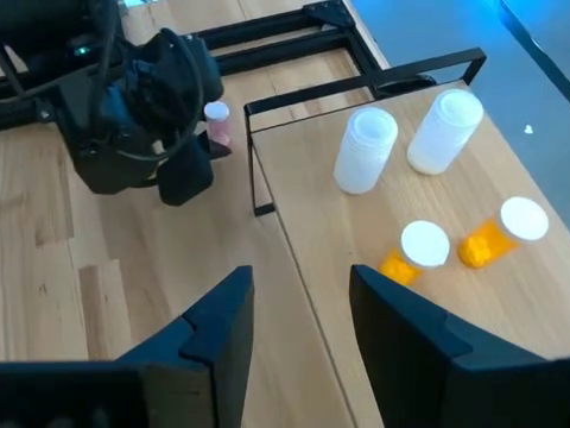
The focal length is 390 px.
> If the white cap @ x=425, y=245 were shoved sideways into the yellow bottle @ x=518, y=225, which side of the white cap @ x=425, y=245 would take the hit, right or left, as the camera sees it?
Right.
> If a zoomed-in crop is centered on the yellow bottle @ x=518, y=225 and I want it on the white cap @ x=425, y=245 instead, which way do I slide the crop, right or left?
Left.
